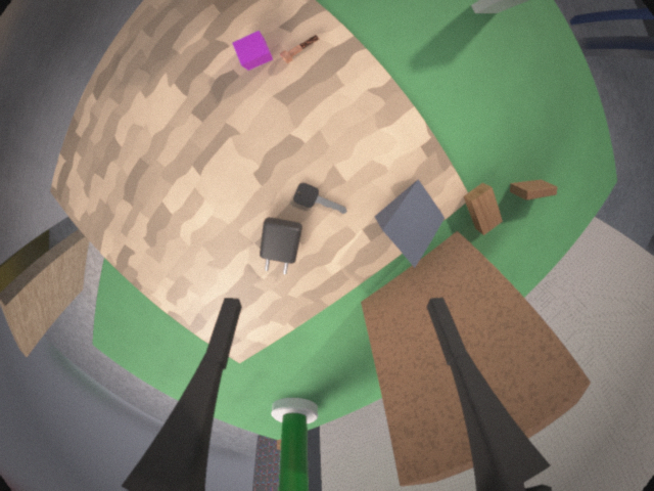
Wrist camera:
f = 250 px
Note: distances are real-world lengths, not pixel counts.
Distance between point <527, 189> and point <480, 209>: 6.5cm
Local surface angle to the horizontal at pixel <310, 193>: 0 degrees
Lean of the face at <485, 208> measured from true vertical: 90 degrees
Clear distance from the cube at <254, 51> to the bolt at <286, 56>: 0.7cm
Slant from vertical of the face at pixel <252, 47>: 90 degrees
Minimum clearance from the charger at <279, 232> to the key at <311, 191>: 1.7cm
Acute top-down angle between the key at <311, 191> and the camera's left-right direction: 24 degrees
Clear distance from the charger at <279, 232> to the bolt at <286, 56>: 13.9cm
